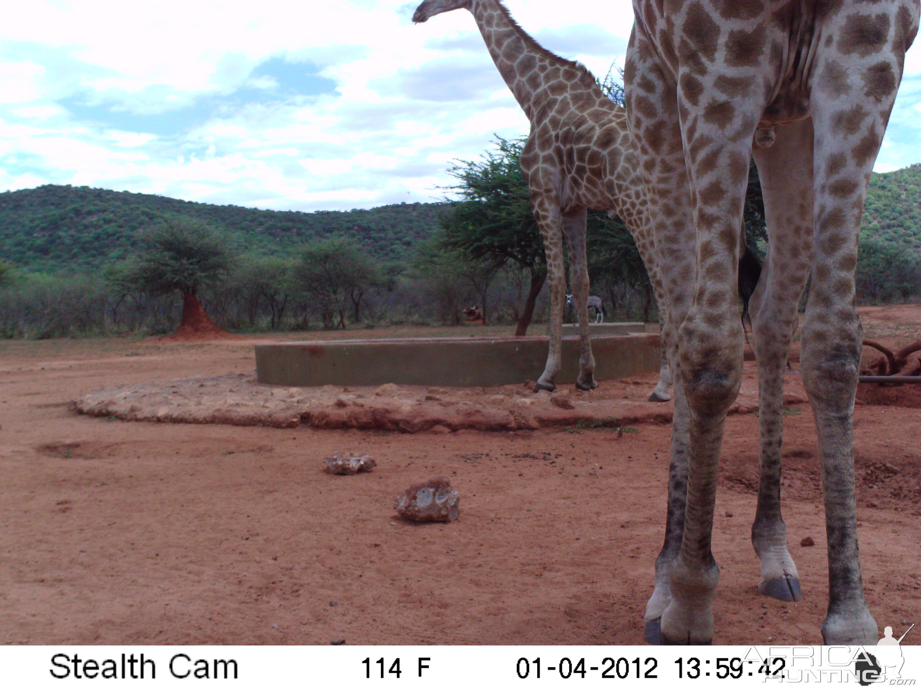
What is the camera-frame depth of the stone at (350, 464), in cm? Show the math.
Edge pixels: (324, 463), (375, 463)
Actual size across the line of sight: about 30.0 cm
Size in the image = 375 - 324 = 51 px
Focal length: about 680 px
Depth = focal length * actual size / size in the image = 680 * 30.0 / 51 = 400.0 cm
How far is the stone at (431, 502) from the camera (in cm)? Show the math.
Edge pixels: (397, 500), (459, 500)
Actual size across the line of sight: about 28.2 cm
Size in the image = 459 - 397 = 62 px
Depth = focal length * actual size / size in the image = 680 * 28.2 / 62 = 309.3 cm
